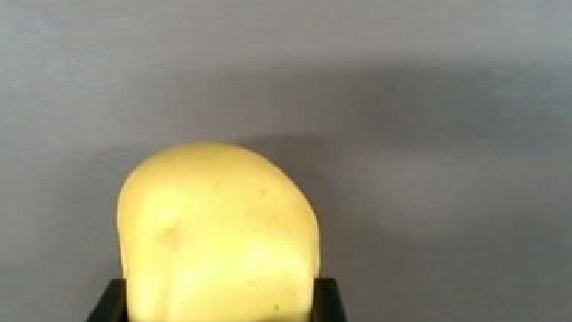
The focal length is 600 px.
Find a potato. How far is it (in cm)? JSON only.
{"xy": [218, 266], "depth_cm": 13.4}
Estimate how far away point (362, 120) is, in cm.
20.2
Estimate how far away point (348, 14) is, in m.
0.201
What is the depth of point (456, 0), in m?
0.201
